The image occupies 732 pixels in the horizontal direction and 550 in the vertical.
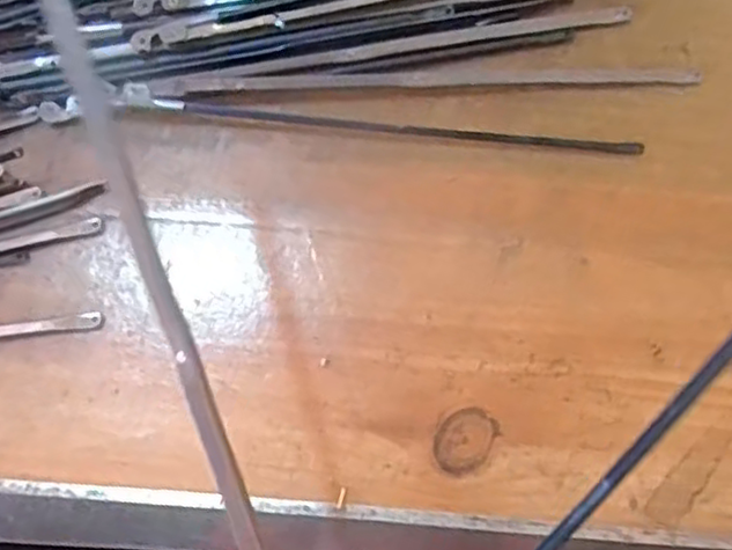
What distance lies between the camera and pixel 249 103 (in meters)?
0.251

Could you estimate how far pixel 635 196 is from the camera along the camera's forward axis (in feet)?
0.809

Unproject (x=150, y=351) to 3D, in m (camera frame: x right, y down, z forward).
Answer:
(-0.065, 0.023, 0.238)

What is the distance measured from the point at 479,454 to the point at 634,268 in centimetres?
7.5

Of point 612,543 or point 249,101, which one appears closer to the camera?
point 612,543

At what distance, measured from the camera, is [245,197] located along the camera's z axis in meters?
0.247

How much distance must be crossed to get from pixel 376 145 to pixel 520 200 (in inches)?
1.94

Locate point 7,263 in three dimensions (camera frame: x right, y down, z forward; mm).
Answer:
(-112, -4, 244)

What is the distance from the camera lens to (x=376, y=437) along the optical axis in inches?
9.18

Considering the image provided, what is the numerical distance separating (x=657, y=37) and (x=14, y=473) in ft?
0.793

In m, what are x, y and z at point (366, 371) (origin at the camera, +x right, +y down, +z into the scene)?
(0.000, 0.029, 0.237)

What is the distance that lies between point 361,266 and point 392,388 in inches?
1.52

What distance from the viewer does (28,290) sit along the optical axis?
9.53 inches

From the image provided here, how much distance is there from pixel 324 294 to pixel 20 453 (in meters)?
0.102

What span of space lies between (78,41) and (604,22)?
169mm

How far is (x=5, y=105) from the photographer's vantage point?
248 mm

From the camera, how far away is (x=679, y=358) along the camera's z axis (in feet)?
0.770

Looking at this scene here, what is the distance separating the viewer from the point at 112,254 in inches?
9.57

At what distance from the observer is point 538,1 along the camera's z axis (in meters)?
0.256

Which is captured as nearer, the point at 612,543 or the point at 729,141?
the point at 612,543
